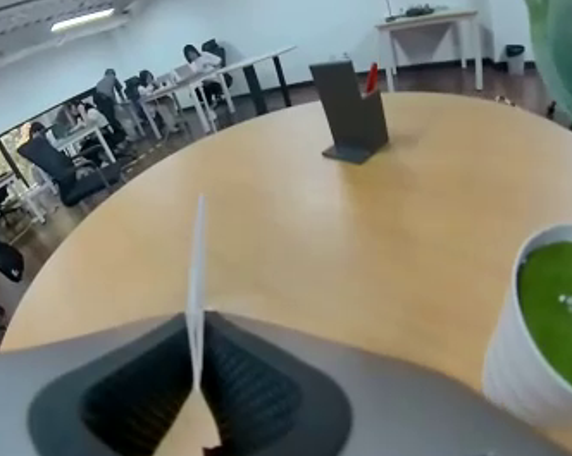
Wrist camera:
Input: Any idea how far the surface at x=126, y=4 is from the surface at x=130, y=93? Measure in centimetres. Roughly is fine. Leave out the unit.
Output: 205
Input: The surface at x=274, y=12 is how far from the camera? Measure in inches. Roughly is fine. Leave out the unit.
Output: 120
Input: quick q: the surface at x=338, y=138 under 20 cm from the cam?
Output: no
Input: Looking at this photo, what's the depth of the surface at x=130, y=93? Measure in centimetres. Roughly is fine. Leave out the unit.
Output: 372
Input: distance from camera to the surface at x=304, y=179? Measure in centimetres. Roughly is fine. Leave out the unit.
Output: 44
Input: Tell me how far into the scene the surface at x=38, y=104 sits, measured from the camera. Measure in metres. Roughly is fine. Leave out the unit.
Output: 3.05
